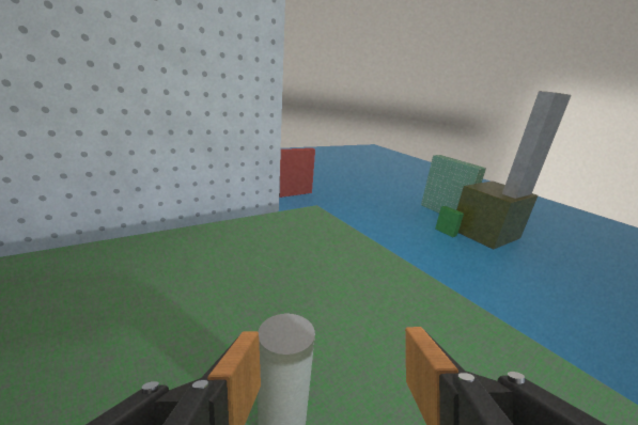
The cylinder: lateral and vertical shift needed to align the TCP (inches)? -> 1.1 to the left, 1.0 down
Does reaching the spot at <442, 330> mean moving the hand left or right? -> right
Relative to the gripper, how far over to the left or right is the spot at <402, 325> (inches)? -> 2.9 to the right
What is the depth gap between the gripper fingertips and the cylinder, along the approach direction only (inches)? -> 1.4
